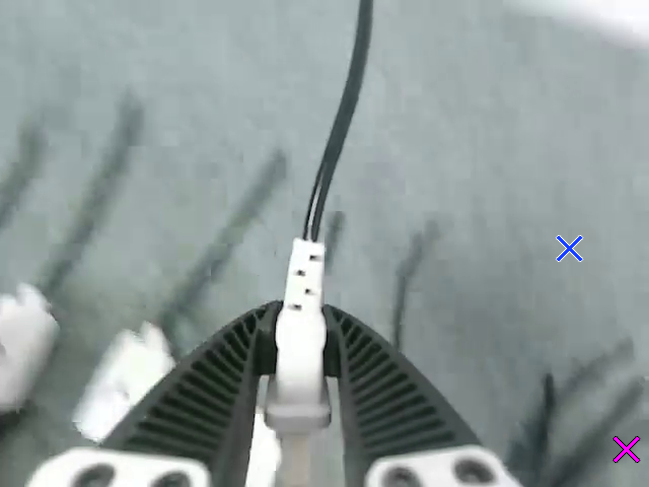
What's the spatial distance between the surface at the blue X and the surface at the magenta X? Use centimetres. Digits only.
13
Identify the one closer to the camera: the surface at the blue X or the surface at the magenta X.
surface at the magenta X
